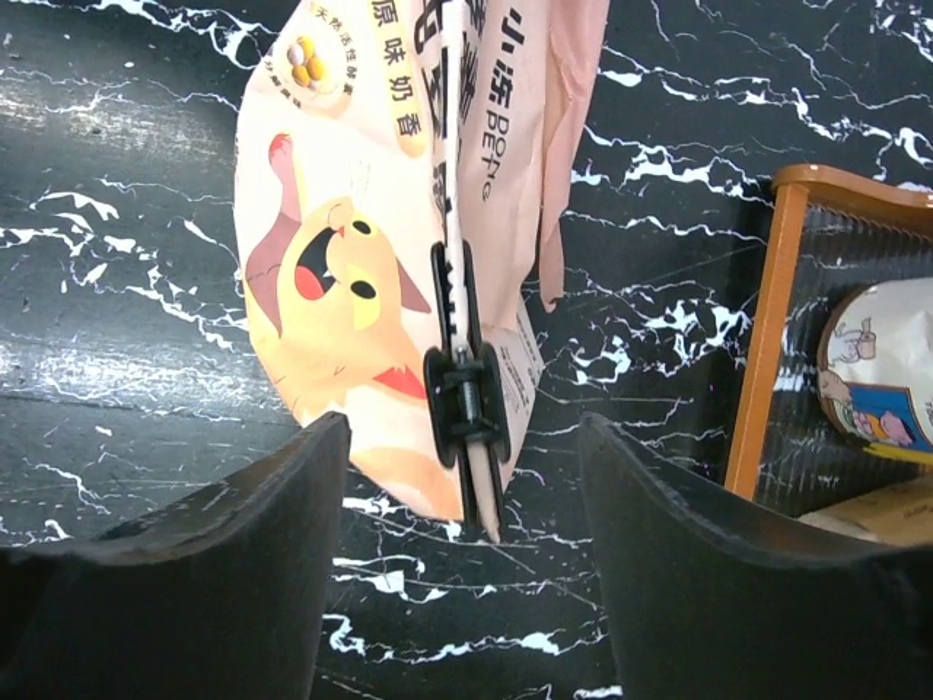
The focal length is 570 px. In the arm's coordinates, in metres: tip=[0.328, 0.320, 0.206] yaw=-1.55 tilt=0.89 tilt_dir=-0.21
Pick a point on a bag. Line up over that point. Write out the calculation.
Bag: at (338, 203)
Going straight down, the gripper lands at: (443, 418)
Error right in the image ≈ -0.028 m
Error up in the image ≈ 0.079 m
Image right, in the arm's axes = (cos(yaw), sin(yaw)) = (cos(-1.55), sin(-1.55)) = (0.021, -1.000)
Image up, in the arm's axes = (-sin(yaw), cos(yaw)) = (1.000, 0.021)
Move = error right × image right + error up × image up = -0.028 × (0.021, -1.000) + 0.079 × (1.000, 0.021) = (0.078, 0.030) m
New position = tip + move = (0.328, 0.320) + (0.078, 0.030) = (0.406, 0.350) m
Length of the move = √(0.078² + 0.030²) = 0.084 m
Lined up to begin with (within 0.02 m)? 0.084 ≥ 0.02, so no
